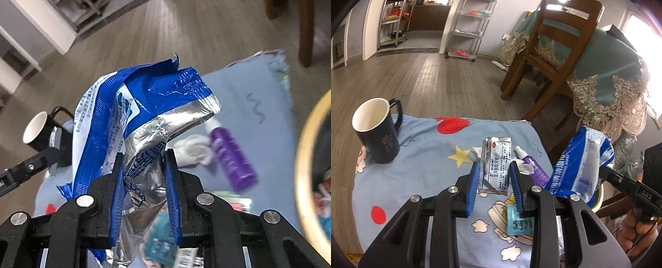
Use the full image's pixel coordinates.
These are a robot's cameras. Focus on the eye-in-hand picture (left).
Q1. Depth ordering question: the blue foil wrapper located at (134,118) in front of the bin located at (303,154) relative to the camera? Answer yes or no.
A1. Yes.

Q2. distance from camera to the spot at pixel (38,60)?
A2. Approximately 1989 millimetres.

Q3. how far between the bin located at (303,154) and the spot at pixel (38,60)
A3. Approximately 2470 millimetres.

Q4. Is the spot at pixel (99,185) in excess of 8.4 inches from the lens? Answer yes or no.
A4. No.

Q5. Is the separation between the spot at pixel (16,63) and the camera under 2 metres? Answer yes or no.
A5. No.

